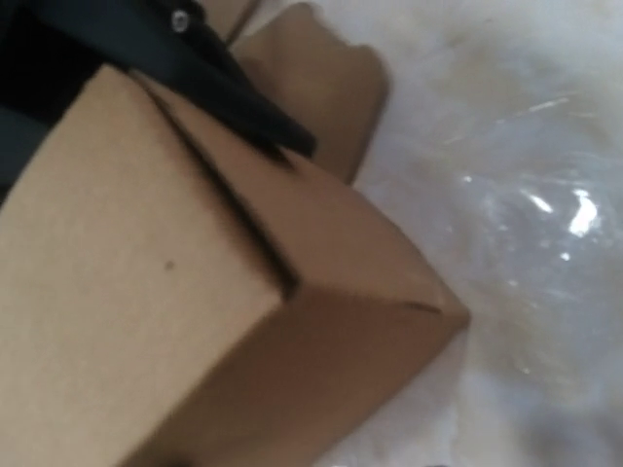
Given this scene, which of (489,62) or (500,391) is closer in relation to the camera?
(500,391)

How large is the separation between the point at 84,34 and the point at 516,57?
135mm

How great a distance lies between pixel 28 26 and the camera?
0.114m

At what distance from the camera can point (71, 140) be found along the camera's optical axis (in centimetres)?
9.9

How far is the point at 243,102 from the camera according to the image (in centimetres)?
10.6

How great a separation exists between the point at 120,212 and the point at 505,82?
13.2 centimetres

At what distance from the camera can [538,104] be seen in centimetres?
15.1

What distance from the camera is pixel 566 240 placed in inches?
5.48

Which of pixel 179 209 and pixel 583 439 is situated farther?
pixel 583 439

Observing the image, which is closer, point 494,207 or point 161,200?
point 161,200

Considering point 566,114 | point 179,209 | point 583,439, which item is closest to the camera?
point 179,209

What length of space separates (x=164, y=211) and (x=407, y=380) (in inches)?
4.02

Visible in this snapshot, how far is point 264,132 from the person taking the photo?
107 millimetres

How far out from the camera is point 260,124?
107 mm

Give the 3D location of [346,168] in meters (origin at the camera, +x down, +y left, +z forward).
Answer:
(-0.024, -0.015, 0.182)

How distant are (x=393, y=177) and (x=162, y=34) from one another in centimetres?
9.5

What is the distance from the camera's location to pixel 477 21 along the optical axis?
16.7 cm

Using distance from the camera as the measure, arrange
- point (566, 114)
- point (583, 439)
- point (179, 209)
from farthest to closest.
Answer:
1. point (566, 114)
2. point (583, 439)
3. point (179, 209)

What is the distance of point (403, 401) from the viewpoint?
155 millimetres

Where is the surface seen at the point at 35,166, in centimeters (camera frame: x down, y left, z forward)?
(-1.5, 6.0, 10.2)

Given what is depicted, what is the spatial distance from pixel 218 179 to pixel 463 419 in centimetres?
11.0

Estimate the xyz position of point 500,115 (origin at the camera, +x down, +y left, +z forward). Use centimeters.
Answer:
(-3.9, -6.5, 15.7)

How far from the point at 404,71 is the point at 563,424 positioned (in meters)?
0.131
